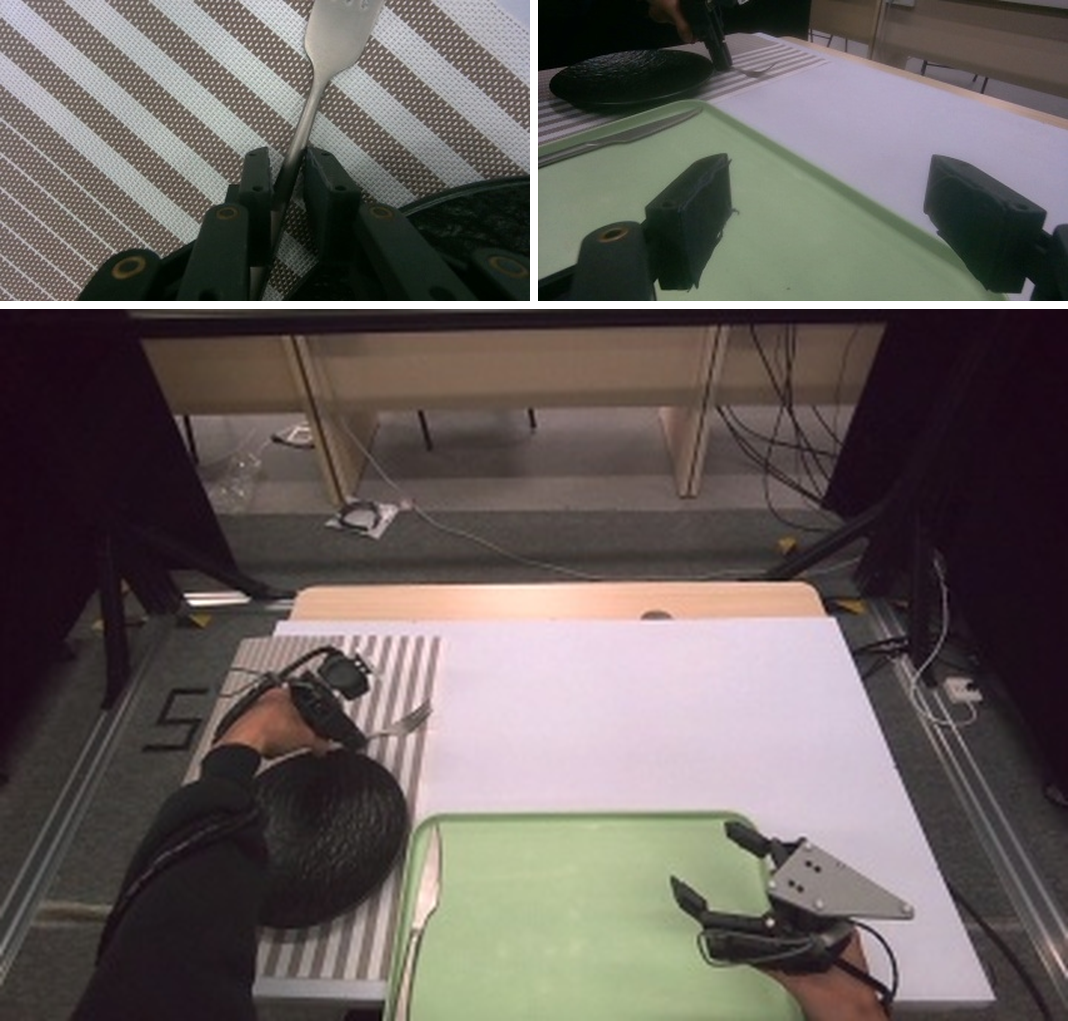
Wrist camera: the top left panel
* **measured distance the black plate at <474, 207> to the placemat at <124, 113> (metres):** 0.135
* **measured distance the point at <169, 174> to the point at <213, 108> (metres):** 0.034
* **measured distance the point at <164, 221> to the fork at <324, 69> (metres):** 0.092
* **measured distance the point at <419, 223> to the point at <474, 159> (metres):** 0.042
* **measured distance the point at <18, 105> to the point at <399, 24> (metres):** 0.163
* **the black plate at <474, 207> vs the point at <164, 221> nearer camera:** black plate at <474, 207>
